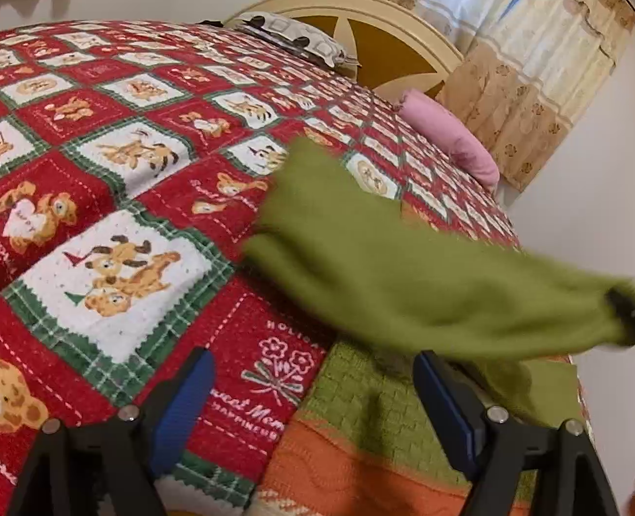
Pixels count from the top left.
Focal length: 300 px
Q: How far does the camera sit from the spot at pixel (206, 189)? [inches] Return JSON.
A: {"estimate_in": 7.3}
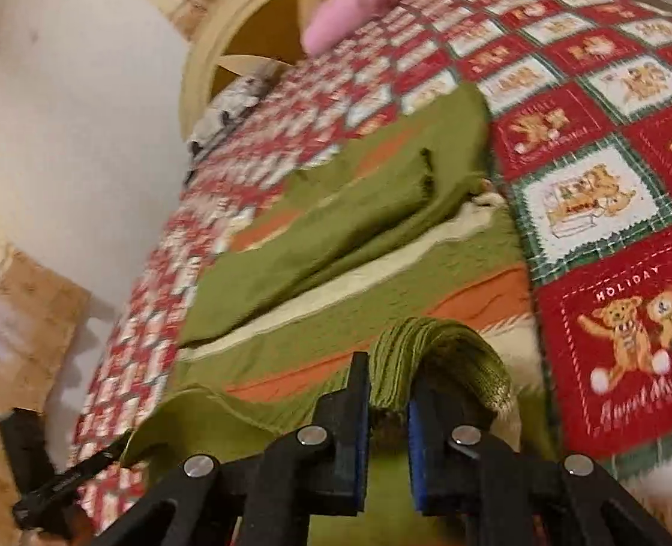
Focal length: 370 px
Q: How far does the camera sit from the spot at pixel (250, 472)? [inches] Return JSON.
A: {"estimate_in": 2.8}
